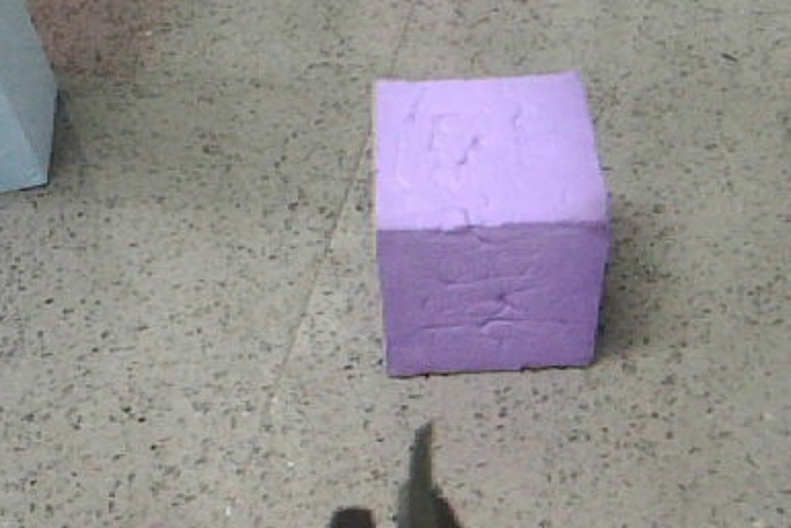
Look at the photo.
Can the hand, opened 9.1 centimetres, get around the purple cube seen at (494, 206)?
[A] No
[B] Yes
B
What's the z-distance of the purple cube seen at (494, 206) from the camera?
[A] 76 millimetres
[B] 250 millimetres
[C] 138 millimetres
B
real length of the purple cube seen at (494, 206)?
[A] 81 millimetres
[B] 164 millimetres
A
